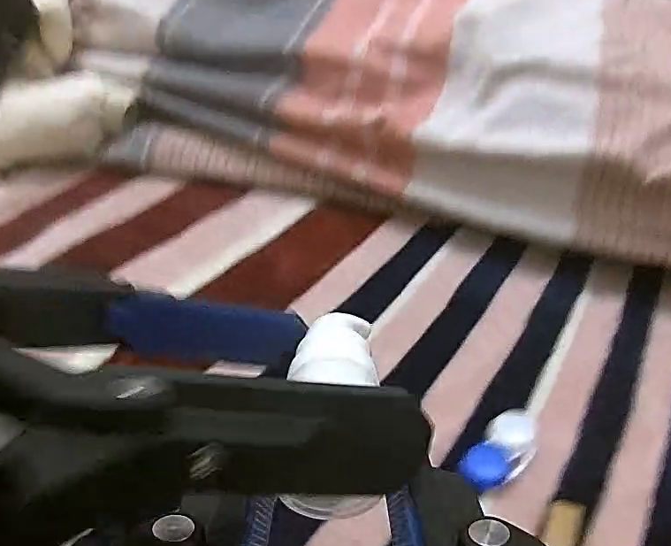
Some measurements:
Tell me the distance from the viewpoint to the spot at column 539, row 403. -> 35.6 cm.
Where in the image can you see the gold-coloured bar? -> column 564, row 527
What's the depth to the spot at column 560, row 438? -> About 33.1 cm from the camera.
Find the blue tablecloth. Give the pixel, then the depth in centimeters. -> This photo doesn't show any blue tablecloth.
